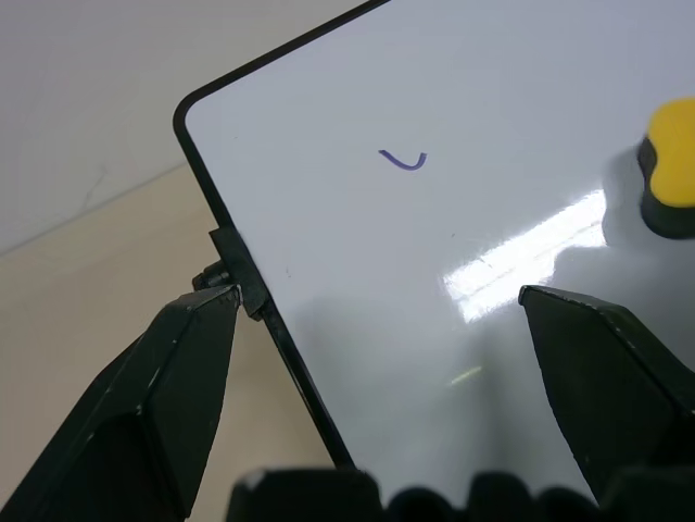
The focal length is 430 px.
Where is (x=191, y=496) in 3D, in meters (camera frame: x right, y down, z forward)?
(-0.027, 0.040, 0.073)

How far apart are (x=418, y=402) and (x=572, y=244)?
0.224ft

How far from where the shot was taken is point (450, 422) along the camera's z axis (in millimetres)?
120

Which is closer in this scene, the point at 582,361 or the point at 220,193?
the point at 582,361

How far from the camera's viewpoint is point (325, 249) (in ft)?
0.470

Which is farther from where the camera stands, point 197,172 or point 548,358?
point 197,172

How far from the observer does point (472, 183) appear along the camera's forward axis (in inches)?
5.61

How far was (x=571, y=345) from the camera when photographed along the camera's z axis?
0.084 meters

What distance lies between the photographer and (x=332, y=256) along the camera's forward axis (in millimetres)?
142

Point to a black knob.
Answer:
(224, 273)

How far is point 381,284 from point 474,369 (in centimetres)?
3.8

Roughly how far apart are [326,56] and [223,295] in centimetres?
11.4

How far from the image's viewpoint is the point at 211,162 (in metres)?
0.159

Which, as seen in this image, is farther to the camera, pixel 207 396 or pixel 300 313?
pixel 300 313

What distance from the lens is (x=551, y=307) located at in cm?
9.3

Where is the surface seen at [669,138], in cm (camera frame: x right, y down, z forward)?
(9.1, -3.6, 11.9)

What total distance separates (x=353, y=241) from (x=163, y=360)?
0.279ft

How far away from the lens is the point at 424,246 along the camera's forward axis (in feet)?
0.456
